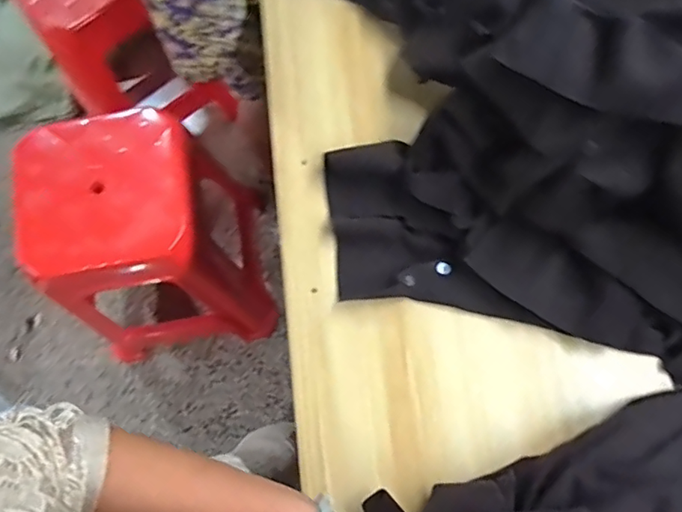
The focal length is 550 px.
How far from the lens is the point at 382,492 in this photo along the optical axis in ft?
1.924

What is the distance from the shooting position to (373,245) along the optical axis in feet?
2.294

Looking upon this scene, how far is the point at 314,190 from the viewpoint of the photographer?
73.4cm

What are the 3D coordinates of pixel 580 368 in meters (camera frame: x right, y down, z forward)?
(0.290, 0.137, 0.641)

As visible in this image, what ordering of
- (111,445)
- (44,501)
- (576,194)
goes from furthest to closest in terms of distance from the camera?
1. (576,194)
2. (111,445)
3. (44,501)

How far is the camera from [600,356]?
64.7 centimetres

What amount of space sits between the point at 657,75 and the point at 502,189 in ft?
0.629

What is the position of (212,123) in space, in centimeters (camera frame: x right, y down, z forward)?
(-35.5, -36.6, 156.9)

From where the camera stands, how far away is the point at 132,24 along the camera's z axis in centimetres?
119.7

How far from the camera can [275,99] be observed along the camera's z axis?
0.768m

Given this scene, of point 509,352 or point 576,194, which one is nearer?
point 576,194

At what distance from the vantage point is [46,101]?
1656 mm

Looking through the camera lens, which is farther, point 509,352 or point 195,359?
point 195,359

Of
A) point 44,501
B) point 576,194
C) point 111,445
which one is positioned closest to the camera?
point 44,501

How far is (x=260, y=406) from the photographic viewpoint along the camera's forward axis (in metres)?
1.345

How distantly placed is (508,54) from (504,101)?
0.046 m

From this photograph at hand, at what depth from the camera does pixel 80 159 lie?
1024mm

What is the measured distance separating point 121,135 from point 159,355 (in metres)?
0.592

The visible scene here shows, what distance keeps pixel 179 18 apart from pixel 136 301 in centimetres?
80.4

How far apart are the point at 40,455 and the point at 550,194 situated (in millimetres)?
521

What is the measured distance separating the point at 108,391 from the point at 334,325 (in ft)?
3.082

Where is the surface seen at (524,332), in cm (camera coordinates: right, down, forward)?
(22.9, 9.6, 66.7)

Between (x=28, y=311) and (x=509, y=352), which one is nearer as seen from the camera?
(x=509, y=352)
